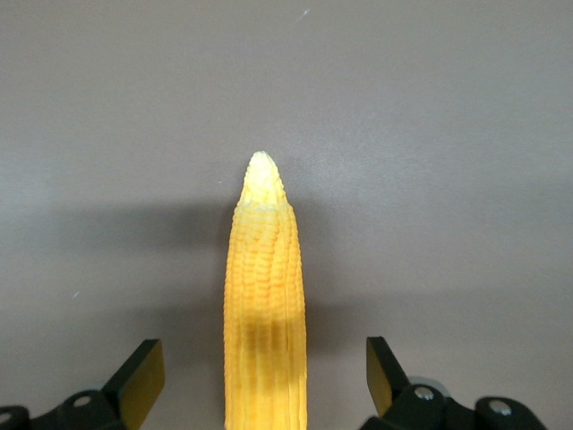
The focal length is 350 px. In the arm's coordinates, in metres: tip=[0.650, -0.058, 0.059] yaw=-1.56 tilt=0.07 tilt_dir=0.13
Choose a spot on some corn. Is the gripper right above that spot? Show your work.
Corn: pixel (265, 326)
Going straight down, the gripper lands at: (267, 330)
Gap right in the image ≈ -0.001 m
Gap up in the image ≈ 0.002 m
Image right, in the arm's axes = (cos(yaw), sin(yaw)) = (cos(-1.56), sin(-1.56)) = (0.011, -1.000)
Image up, in the arm's axes = (-sin(yaw), cos(yaw)) = (1.000, 0.011)
Move = gap right * image right + gap up * image up = -0.001 * (0.011, -1.000) + 0.002 * (1.000, 0.011) = (0.002, 0.001) m
Goal = tip + move = (0.650, -0.058) + (0.002, 0.001) = (0.652, -0.057) m
Length of the move = sqrt(0.002^2 + 0.001^2) = 0.002 m
Lined up (within 0.02 m)? 0.002 < 0.02, so yes
